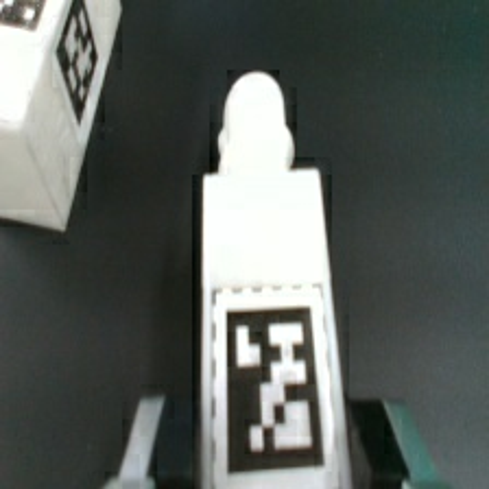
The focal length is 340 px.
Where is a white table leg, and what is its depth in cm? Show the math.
Pixel: (267, 284)
Endpoints: (201, 281), (330, 281)
Apparent span = 330 - 201 = 129 px
Physical span ≈ 3.1 cm
Depth = focal length · physical span / apparent span = 340 · 3.1 / 129 = 8.2 cm
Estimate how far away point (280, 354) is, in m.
0.077
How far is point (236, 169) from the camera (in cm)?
10.0
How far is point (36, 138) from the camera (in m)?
0.099
